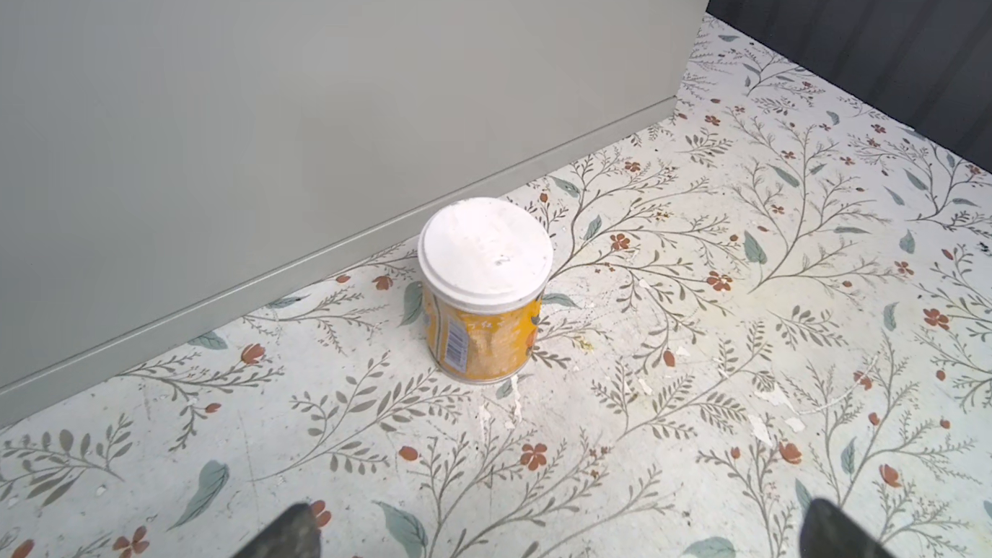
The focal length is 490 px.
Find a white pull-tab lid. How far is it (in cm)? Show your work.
Position in the image: (481, 242)
Endpoints: (418, 255), (553, 255)
Size in the image = 553 - 418 = 135 px
Actual size ≈ 6.5 cm
Depth = focal length × actual size / size in the image = 490 × 6.5 / 135 = 23.6 cm
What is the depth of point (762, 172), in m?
0.447
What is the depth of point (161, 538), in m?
0.205
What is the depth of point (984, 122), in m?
0.546
